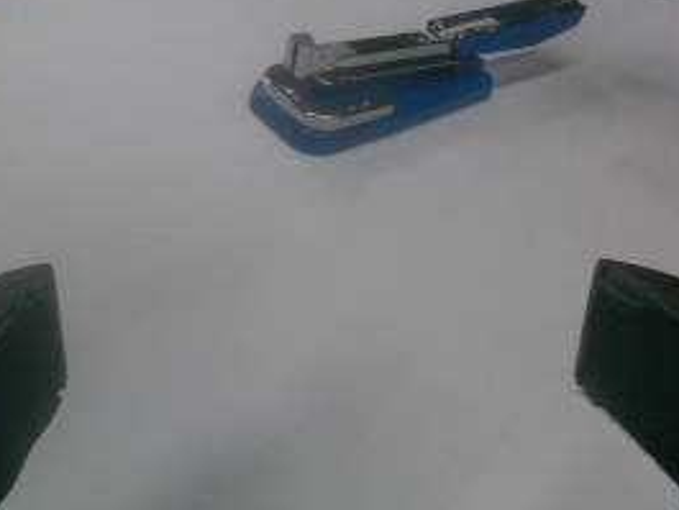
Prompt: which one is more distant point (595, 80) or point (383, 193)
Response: point (595, 80)

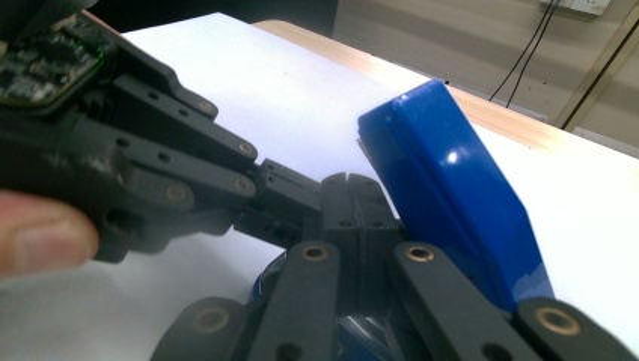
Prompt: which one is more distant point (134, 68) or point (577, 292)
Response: point (577, 292)

